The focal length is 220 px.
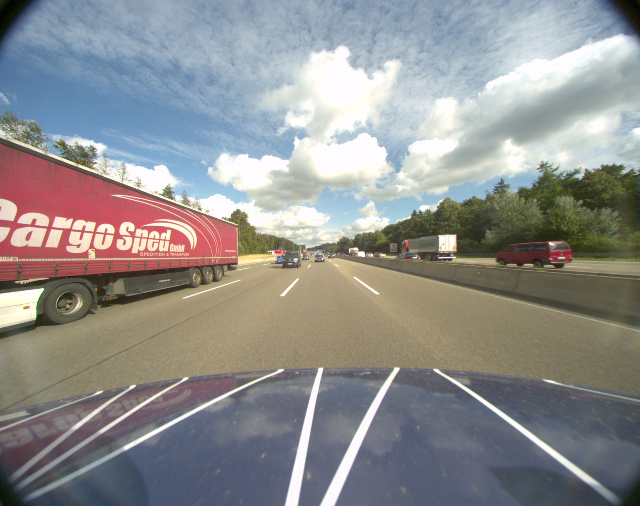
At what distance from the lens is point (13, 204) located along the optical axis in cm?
457

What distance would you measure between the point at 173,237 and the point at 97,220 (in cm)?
329

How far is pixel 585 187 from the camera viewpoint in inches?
1567

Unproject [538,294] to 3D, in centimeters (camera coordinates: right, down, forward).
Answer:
(645, 114, 668)

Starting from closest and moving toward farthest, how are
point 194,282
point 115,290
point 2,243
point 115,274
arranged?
point 2,243
point 115,274
point 115,290
point 194,282

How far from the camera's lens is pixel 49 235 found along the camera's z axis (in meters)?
5.15

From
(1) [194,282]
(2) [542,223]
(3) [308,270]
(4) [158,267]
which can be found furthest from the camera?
(2) [542,223]

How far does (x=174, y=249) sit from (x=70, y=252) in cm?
400

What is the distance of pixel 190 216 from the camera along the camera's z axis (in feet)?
35.6

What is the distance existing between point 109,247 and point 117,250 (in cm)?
27

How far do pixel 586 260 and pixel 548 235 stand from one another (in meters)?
27.4

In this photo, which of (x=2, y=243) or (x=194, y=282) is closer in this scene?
(x=2, y=243)

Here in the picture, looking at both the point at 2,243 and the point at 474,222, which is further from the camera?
the point at 474,222

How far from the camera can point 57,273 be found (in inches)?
208

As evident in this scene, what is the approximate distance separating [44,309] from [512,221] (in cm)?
5228

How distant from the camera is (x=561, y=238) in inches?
1295

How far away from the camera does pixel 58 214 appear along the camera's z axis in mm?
5370

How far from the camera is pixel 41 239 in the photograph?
500 cm

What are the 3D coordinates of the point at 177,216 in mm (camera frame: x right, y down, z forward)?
(-6302, -1704, 9861)

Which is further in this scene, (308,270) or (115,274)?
(308,270)

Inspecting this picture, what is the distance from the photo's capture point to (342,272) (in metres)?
19.0

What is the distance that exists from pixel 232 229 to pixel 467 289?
14.4 m

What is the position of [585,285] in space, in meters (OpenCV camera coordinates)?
(6.50, 0.74, 5.53)
